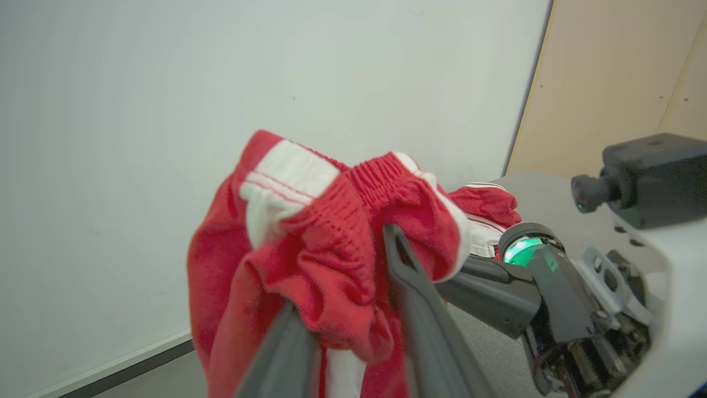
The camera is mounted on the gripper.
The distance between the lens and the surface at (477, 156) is 1.33 m.
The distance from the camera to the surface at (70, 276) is 0.46 m.
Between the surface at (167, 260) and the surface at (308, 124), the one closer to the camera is the surface at (167, 260).
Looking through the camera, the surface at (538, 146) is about 1.40 m away.
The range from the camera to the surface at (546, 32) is 1.29 m.
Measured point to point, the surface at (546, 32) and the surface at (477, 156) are 0.70 m apart.
